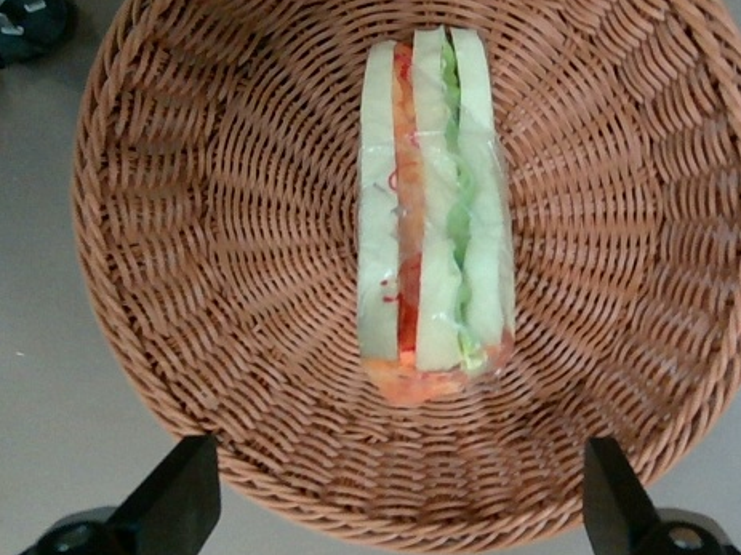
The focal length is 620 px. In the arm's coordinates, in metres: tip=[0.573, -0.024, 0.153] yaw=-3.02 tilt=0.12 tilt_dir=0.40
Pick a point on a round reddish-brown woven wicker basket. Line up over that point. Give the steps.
Round reddish-brown woven wicker basket: at (218, 135)
Spot straight below the gripper: (419, 407)
Offset right in the picture ≈ -0.115 m
Offset up in the picture ≈ 0.079 m
Picture right, in the arm's axes = (cos(yaw), sin(yaw)) = (cos(-3.02), sin(-3.02)) = (-0.993, -0.121)
Picture up, in the arm's axes = (-sin(yaw), cos(yaw)) = (0.121, -0.993)
Move = offset right × picture right + offset up × picture up = -0.115 × (-0.993, -0.121) + 0.079 × (0.121, -0.993) = (0.124, -0.065) m
New position = tip + move = (0.573, -0.024) + (0.124, -0.065) = (0.697, -0.089) m
Distance to move = √(0.124² + (-0.065)²) = 0.140 m
Lined up to begin with (within 0.02 m)? 0.140 ≥ 0.02, so no
